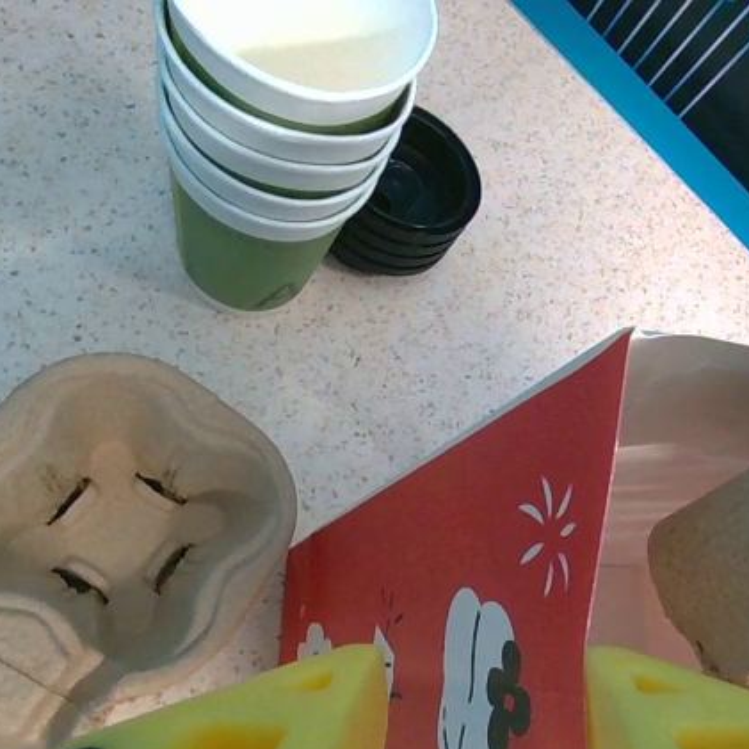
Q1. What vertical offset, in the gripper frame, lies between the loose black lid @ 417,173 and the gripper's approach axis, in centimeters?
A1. 2.2 centimetres up.

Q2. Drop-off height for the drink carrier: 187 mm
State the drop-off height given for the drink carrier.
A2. The drop-off height for the drink carrier is 187 mm.

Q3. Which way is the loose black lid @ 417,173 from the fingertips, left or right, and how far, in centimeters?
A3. 4.0 centimetres to the left.

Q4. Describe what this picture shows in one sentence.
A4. A speckled white surface holds a stack of green and white paper cups, a stack of round black plastic pieces, a molded cardboard drink carrier and an open red paper bag with white drawings, with yellow gripper fingers at the bottom edge.

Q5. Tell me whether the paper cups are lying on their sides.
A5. No, they're upright.

